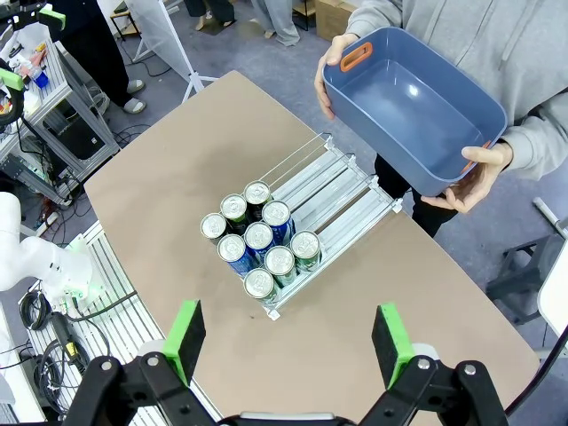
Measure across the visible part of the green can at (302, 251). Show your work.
Real size: about 4.9 cm
Edge pixels: (292, 251), (320, 251)
Apparent size = 320 - 292 = 28 px
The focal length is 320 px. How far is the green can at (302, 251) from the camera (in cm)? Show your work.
Distance = focal length * real size / apparent size = 320 * 4.9 / 28 = 56.0 cm
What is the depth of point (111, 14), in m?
2.195
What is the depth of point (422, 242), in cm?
66.8
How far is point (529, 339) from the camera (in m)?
1.320
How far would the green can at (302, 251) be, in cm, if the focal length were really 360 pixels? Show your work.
Distance = focal length * real size / apparent size = 360 * 4.9 / 28 = 63.0 cm
